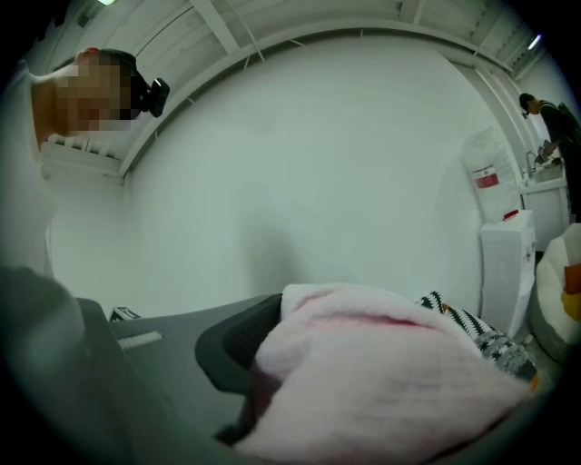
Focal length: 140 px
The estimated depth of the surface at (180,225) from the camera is 88.5 centimeters.
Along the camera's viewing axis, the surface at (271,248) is 70.9 centimeters out.
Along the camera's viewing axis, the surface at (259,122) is 72.6 centimeters out.
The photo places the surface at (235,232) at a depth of 76.2 centimeters.
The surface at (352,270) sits 61.0 centimeters from the camera.
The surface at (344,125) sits 60.8 centimeters from the camera.
